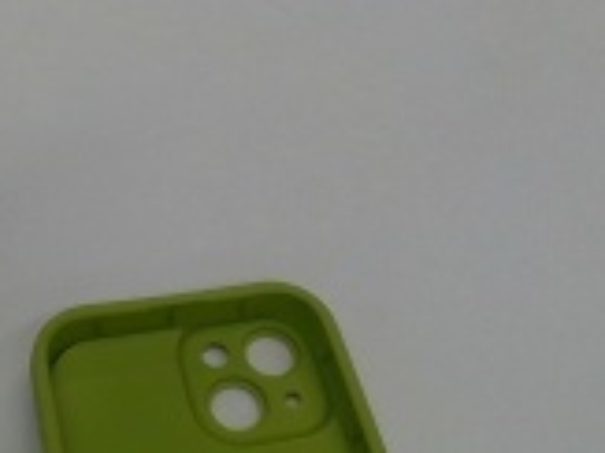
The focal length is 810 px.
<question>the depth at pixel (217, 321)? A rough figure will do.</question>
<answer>21 centimeters</answer>
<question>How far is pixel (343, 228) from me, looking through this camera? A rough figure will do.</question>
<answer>25 centimeters</answer>
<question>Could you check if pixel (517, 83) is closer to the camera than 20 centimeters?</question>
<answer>no</answer>
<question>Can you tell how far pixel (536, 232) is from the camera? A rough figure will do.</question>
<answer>26 centimeters</answer>
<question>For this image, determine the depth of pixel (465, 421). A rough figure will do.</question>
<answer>21 centimeters</answer>
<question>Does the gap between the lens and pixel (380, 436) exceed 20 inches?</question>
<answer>no</answer>
